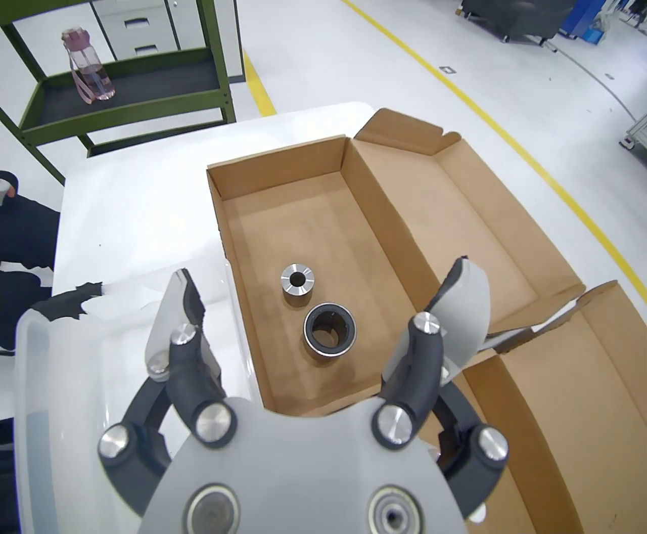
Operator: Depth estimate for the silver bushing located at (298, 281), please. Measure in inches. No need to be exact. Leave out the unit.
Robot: 11
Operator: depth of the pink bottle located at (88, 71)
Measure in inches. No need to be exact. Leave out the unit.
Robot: 27
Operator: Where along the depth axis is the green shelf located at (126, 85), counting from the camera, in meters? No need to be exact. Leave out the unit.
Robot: 0.79
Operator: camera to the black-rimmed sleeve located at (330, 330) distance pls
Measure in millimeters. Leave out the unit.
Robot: 279
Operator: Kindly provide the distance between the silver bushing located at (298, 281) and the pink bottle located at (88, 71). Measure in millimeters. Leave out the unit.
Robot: 1020
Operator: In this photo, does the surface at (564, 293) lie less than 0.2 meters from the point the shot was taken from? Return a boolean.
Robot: false
